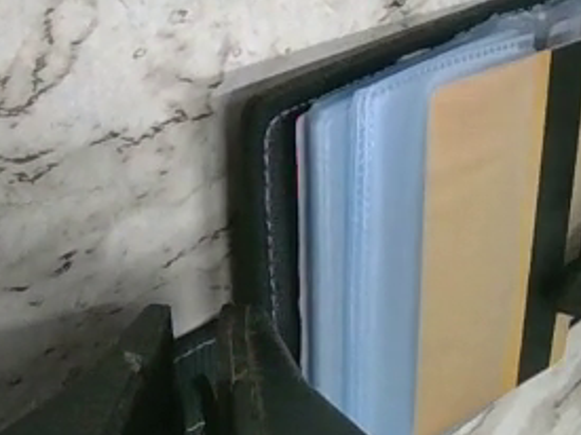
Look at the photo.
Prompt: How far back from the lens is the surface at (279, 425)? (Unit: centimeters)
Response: The estimated depth of the surface at (279, 425) from the camera is 9.3 centimeters.

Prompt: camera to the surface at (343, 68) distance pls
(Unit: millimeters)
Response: The z-distance from the camera to the surface at (343, 68) is 159 millimeters.

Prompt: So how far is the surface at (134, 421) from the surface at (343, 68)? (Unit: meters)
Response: A straight line from the surface at (134, 421) to the surface at (343, 68) would be 0.081 meters long.

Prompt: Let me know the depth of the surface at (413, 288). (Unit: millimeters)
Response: Relative to the camera, the surface at (413, 288) sits at a depth of 185 millimeters.

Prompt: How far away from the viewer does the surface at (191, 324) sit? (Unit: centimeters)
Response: In camera coordinates, the surface at (191, 324) has a depth of 16.0 centimeters.

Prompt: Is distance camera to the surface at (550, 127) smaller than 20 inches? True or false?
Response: True

